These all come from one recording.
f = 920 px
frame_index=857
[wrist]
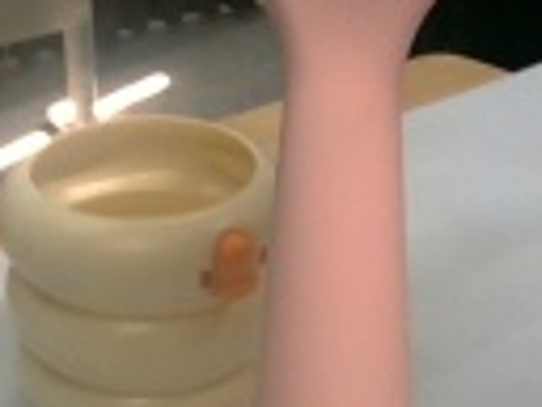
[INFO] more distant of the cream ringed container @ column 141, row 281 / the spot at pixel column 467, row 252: the spot at pixel column 467, row 252
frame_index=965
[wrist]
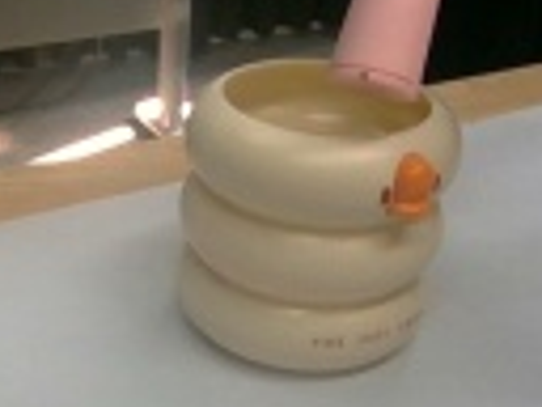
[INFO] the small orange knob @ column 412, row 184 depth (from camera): 323 mm
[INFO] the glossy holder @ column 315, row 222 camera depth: 329 mm
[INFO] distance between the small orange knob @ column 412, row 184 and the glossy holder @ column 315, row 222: 34 mm
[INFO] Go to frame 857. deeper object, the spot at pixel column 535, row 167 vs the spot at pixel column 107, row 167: the spot at pixel column 535, row 167
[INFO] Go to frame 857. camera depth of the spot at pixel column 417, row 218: 489 mm
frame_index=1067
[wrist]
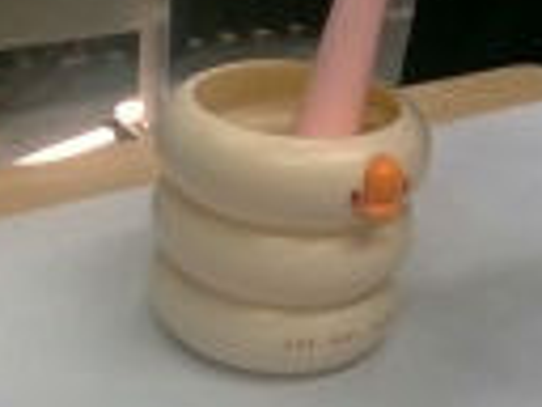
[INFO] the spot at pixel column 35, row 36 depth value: 1828 mm
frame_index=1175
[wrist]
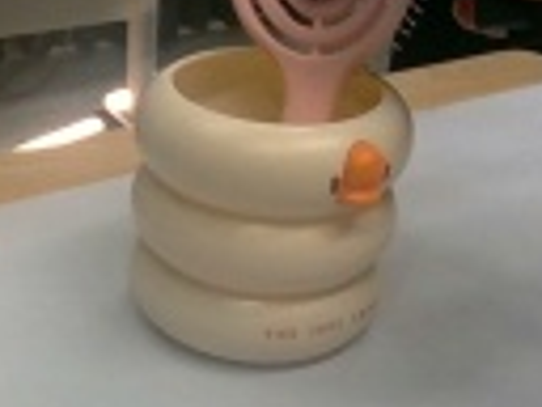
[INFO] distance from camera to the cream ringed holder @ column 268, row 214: 321 mm
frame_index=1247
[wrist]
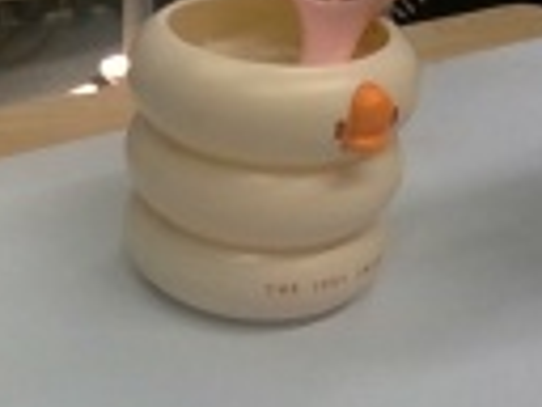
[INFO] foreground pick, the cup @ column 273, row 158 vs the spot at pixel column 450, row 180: the cup @ column 273, row 158
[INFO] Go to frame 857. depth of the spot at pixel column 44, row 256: 286 mm
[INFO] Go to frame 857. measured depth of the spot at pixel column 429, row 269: 447 mm
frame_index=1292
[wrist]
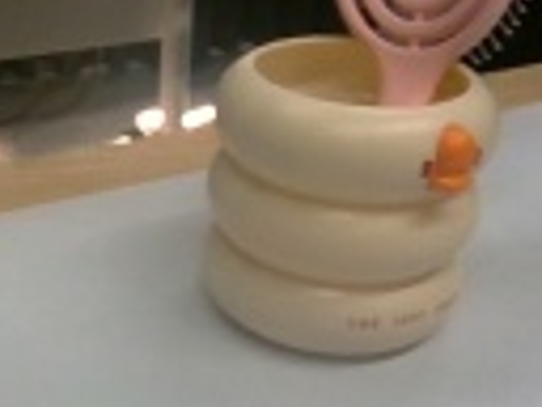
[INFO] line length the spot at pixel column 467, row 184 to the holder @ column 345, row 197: 40 mm
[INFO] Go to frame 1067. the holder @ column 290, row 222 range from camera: 325 mm
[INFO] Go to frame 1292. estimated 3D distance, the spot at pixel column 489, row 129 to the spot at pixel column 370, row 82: 63 mm
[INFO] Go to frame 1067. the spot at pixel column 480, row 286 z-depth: 441 mm
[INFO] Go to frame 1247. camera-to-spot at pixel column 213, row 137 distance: 306 mm
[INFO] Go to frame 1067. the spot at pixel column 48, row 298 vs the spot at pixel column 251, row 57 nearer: the spot at pixel column 48, row 298
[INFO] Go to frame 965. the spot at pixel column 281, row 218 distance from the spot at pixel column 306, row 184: 17 mm
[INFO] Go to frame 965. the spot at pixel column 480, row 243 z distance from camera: 474 mm
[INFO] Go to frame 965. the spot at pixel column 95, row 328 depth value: 377 mm
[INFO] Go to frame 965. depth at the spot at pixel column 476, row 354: 391 mm
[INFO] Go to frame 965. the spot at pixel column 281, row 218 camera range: 331 mm
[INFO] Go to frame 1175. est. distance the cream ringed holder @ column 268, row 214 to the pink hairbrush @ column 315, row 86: 62 mm
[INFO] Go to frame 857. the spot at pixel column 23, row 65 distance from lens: 2378 mm
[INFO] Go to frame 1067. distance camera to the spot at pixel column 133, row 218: 467 mm
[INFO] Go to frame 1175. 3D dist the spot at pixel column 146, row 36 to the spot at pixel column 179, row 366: 1677 mm
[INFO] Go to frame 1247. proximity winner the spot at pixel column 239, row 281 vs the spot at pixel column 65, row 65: the spot at pixel column 239, row 281
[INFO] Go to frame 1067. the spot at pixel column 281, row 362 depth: 350 mm
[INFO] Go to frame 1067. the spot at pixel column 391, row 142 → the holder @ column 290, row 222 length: 44 mm
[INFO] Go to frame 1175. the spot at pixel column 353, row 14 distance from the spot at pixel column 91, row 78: 2025 mm
